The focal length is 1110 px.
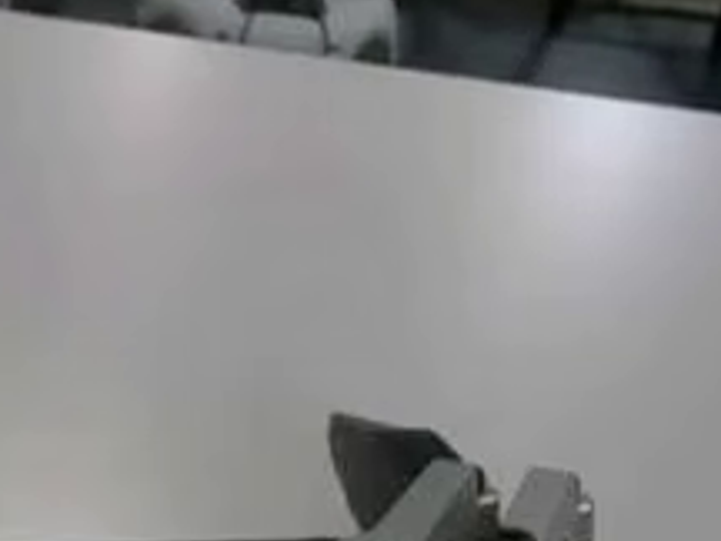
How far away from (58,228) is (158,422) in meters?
0.107

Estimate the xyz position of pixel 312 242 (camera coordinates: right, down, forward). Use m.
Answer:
(-0.019, -0.011, 0.420)

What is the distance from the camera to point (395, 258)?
42.3cm

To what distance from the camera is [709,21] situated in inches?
139.02

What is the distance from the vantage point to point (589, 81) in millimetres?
2958

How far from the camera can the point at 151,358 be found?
0.339 metres

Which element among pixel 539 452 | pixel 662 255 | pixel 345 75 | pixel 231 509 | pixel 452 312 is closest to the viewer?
pixel 231 509

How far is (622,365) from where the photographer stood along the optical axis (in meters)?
0.394

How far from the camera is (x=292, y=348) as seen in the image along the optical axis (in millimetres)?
361

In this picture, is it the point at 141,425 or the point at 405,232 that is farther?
the point at 405,232

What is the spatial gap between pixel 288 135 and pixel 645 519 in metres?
0.236

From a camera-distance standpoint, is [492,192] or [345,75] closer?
[492,192]

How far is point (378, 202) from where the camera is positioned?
0.460 metres

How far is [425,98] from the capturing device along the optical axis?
55.9cm

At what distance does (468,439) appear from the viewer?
344 millimetres

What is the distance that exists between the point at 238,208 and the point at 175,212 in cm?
2.6

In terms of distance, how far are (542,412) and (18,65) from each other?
290 millimetres

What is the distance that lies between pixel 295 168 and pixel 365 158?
3.7 cm

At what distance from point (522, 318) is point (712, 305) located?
8.1cm

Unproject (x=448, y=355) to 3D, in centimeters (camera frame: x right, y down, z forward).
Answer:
(2.7, 2.8, 37.7)

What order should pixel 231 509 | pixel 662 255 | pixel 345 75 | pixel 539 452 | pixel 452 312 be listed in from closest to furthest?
pixel 231 509 → pixel 539 452 → pixel 452 312 → pixel 662 255 → pixel 345 75

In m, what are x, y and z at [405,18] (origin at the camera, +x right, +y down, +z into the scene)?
(0.110, -0.686, 3.102)
